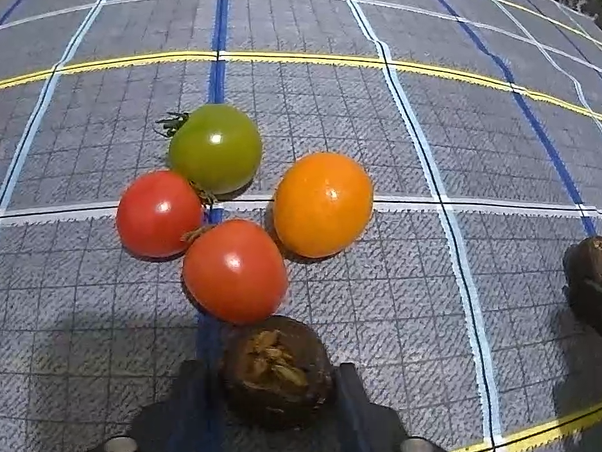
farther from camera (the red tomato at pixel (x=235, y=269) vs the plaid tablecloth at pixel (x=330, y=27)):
the plaid tablecloth
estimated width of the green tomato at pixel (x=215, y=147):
37 mm
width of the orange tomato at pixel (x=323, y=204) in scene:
36 mm
